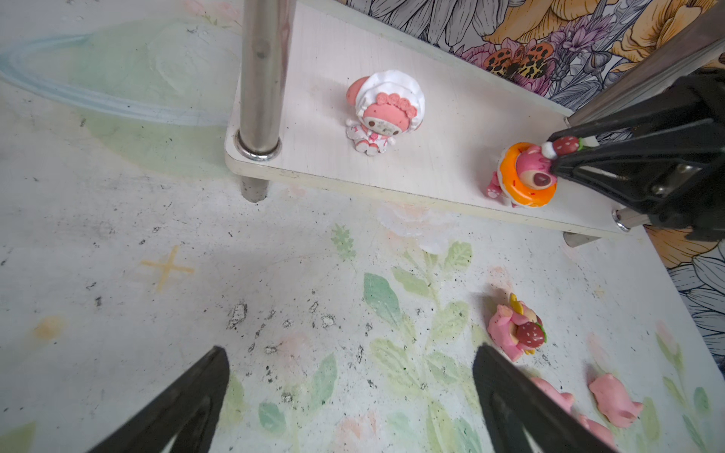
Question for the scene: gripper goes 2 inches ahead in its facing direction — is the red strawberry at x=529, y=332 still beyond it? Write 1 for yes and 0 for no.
1
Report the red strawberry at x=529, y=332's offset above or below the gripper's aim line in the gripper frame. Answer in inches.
down by 4.1 inches
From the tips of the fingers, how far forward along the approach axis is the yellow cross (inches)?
3.6 inches
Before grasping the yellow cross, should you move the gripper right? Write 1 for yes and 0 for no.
0
